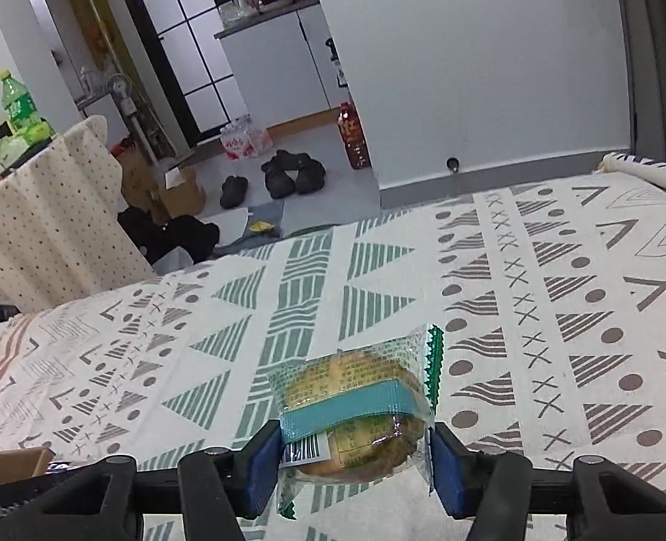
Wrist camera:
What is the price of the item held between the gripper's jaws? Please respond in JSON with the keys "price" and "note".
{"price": null, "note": "The price cannot be determined from the photo."}
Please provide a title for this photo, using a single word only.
Grasping
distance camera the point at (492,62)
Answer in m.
1.24 metres
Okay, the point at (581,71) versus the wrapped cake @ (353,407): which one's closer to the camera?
the wrapped cake @ (353,407)
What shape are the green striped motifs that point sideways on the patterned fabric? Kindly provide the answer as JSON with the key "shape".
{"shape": "triangle"}
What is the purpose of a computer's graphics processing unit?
A graphics processing unit performs many calculations in parallel, chiefly to render images and video.
